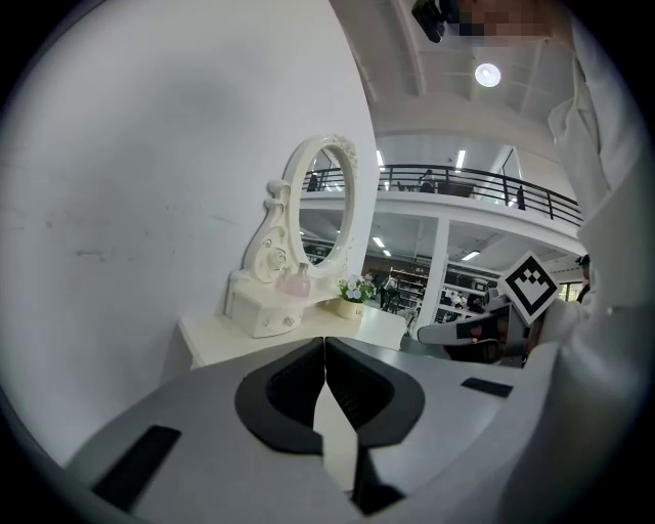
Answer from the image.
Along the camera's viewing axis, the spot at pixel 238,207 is 362 millimeters out.
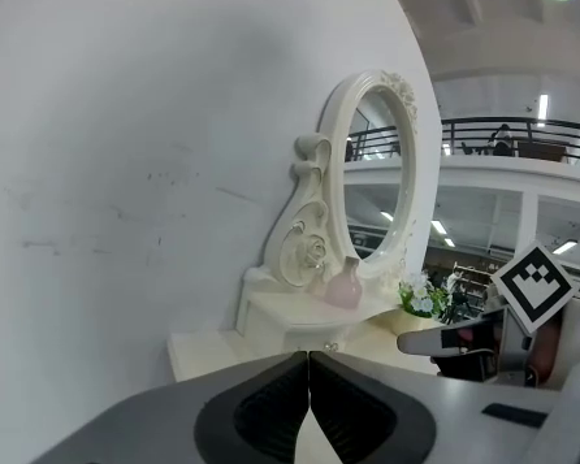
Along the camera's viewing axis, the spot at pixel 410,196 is 694 millimeters out.
